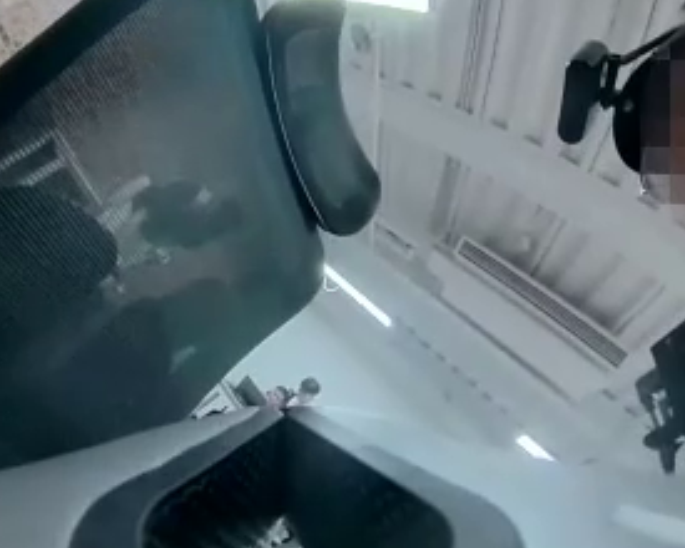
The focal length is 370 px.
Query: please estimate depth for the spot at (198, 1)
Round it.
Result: 26 centimeters.
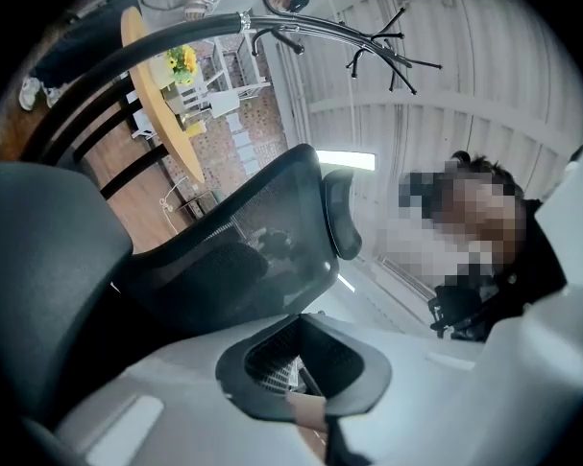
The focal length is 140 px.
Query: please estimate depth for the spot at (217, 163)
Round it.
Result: 206 centimeters.
